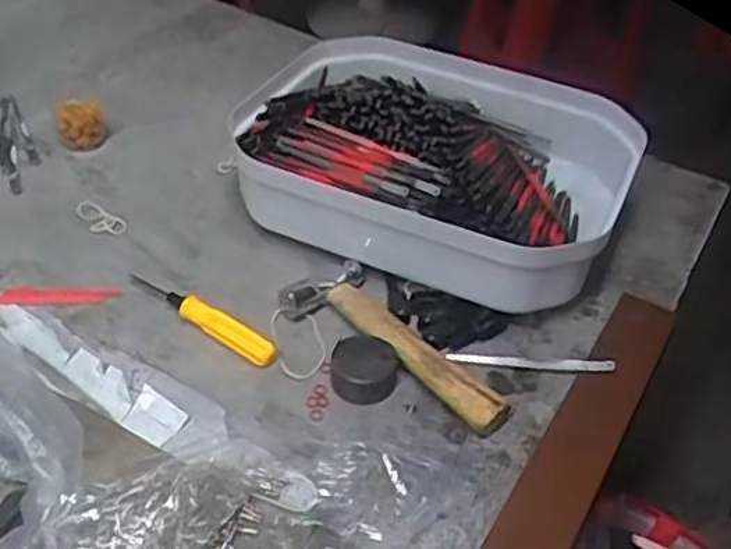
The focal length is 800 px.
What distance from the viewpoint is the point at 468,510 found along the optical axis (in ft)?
1.369

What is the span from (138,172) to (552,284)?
338 millimetres

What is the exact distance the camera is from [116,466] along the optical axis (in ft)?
1.396

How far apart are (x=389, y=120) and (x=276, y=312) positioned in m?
0.173

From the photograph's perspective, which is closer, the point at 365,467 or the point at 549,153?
the point at 365,467

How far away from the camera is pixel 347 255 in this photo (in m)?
0.553

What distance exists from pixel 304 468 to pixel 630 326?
0.772 feet

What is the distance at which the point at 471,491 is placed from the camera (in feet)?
1.399

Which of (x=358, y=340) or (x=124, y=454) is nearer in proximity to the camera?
(x=124, y=454)

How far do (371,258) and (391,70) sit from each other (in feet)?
0.798

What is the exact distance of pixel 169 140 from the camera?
2.231 feet

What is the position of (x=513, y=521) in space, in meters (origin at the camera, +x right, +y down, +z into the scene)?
(0.075, 0.126, 0.410)

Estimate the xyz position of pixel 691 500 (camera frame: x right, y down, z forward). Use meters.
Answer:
(0.485, 0.337, 1.190)

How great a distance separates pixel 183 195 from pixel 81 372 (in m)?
0.187

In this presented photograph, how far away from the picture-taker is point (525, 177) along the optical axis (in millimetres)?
619

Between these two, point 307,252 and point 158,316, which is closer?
point 158,316

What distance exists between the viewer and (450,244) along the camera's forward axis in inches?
19.43

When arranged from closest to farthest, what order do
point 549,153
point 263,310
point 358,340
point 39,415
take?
1. point 39,415
2. point 358,340
3. point 263,310
4. point 549,153

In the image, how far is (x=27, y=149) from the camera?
0.647 meters

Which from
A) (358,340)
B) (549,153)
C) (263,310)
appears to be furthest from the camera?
(549,153)

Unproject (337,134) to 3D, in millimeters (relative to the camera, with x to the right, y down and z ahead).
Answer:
(-21, -104, 598)

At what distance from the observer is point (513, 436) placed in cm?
45.8

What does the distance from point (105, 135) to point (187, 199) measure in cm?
10.7
